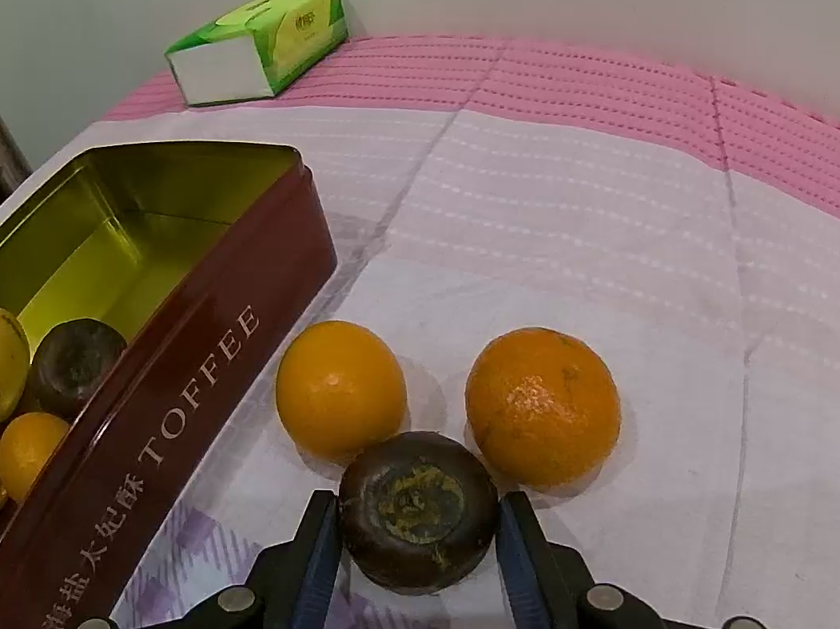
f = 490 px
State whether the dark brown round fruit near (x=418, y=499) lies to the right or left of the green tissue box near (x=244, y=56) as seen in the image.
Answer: Right
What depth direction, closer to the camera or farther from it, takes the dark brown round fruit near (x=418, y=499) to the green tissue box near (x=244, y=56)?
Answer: Farther
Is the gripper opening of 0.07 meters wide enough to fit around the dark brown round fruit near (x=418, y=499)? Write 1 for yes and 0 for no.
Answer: 1
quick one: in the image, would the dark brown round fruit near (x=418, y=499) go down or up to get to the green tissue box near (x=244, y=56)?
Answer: Up
